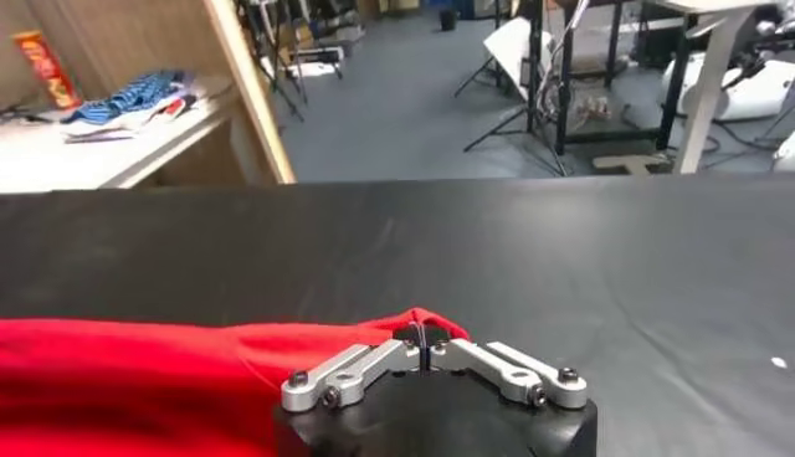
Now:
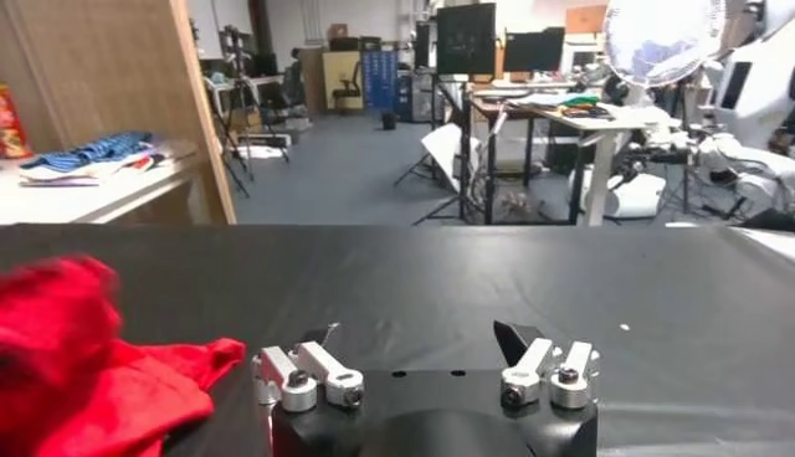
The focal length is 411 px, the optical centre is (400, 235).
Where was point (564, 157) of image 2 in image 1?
[659, 46]
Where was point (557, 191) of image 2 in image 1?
[647, 91]
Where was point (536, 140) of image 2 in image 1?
[623, 28]
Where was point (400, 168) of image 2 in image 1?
[461, 75]
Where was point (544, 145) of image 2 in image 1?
[633, 33]
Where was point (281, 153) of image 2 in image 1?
[333, 69]
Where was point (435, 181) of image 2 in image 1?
[500, 90]
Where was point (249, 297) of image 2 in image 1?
[264, 292]
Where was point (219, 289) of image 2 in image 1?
[233, 281]
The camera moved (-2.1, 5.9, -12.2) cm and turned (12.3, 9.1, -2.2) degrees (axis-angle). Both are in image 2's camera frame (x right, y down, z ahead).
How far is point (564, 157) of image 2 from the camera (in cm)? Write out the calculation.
Match in image 1: (659, 46)
Lens distortion: small
Corrected for the turn = (659, 46) rotated by (-12.3, -9.1, 2.2) degrees = (567, 162)
Parallax in y = 162 - 157 = 5 px, too small to triangulate
Depth: about 366.5 cm
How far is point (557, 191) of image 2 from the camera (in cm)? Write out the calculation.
Match in image 1: (647, 91)
Lens distortion: small
Corrected for the turn = (647, 91) rotated by (-12.3, -9.1, 2.2) degrees = (560, 199)
Parallax in y = 199 - 191 = 8 px, too small to triangulate
Depth: about 312.4 cm
